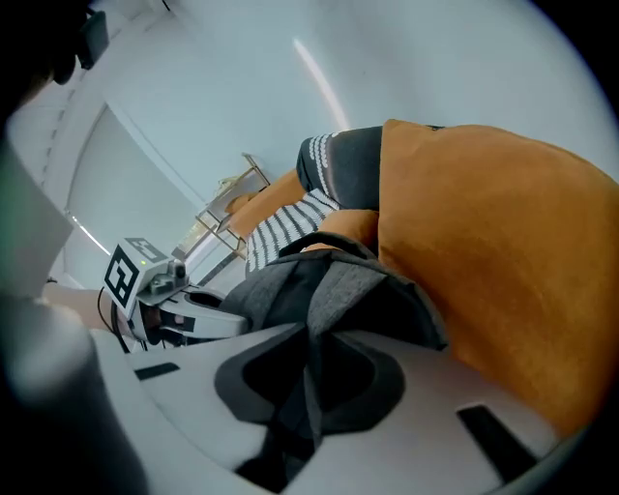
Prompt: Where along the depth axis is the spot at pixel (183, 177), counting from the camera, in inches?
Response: ~40.9 in

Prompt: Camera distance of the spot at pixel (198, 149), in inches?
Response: ~37.7 in

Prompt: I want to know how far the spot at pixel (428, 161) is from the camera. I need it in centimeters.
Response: ~10.2 cm

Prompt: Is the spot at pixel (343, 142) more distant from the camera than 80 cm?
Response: nope

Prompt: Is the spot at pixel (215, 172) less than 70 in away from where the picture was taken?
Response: yep

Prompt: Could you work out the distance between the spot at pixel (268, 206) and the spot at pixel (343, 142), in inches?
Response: ~24.1 in

